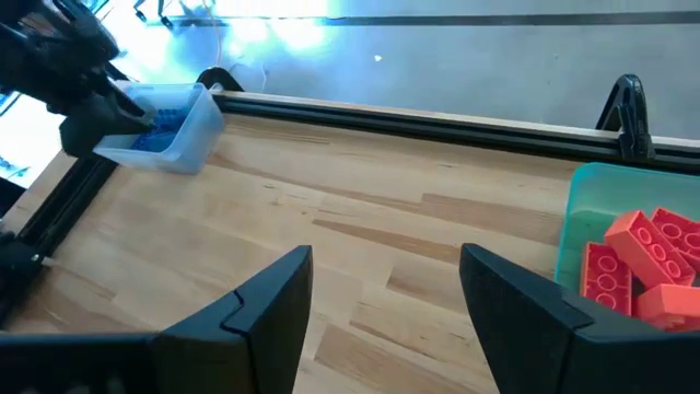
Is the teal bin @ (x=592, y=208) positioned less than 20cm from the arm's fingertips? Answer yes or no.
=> No.
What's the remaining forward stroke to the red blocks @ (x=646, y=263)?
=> 13.8cm.
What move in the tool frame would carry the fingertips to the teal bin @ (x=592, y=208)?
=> Right 21.5cm, down 7.3cm, forward 21.9cm.
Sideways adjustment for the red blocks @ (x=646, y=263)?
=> Right 21.0cm.
